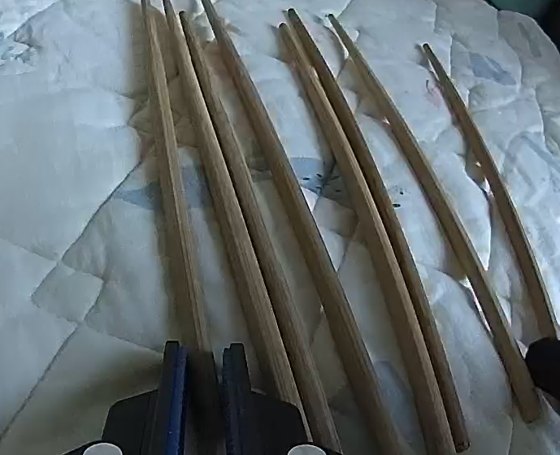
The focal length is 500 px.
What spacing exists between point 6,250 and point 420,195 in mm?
154

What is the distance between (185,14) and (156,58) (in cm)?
4.8

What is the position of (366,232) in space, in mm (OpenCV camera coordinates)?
(30, 2, 174)

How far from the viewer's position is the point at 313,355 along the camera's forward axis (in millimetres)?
138

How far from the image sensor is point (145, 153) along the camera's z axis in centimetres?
16.4

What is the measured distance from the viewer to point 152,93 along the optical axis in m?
0.18

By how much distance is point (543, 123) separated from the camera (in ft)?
0.98

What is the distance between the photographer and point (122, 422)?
86 millimetres

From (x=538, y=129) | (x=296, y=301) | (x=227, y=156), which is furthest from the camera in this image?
(x=538, y=129)

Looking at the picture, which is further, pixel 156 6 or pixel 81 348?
pixel 156 6

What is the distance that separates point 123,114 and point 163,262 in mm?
65

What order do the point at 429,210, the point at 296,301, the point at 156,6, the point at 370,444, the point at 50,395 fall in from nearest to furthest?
1. the point at 50,395
2. the point at 370,444
3. the point at 296,301
4. the point at 429,210
5. the point at 156,6

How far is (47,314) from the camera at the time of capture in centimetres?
11.8

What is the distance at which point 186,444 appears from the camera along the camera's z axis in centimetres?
11.0

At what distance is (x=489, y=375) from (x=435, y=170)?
0.10 meters

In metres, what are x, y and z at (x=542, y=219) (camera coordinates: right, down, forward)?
(0.130, -0.004, 0.223)

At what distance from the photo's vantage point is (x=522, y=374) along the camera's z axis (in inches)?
6.07

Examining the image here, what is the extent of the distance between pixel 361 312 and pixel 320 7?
21.4cm

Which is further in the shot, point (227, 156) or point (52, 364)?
point (227, 156)

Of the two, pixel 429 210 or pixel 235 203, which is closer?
pixel 235 203

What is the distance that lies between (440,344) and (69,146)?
0.14 metres

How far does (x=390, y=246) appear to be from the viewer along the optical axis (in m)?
0.17

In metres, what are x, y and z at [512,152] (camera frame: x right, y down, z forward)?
(0.129, -0.041, 0.253)
